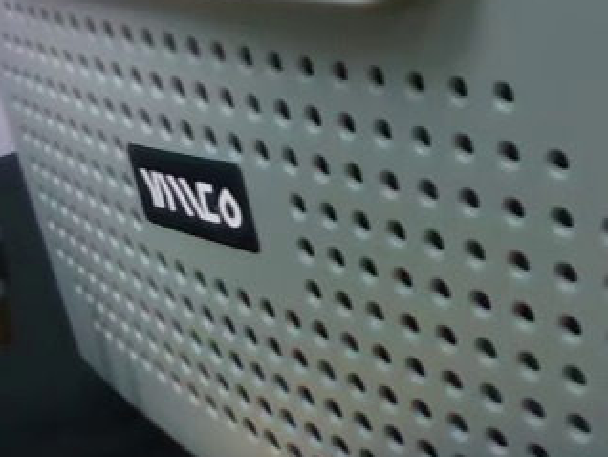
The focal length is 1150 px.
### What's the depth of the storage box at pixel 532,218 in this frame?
20 centimeters.

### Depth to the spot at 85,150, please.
Roughly 34 centimeters from the viewpoint.

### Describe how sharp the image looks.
The image is somewhat soft and blurry, with little fine detail.

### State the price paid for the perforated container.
I can't tell from the photo what was paid for it.

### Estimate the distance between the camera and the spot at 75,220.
Its depth is about 38 centimeters.

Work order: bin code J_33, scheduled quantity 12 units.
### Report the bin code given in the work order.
The bin code in the work order is J_33.

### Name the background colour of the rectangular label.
Black

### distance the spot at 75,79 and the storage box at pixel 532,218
17 centimeters or so.

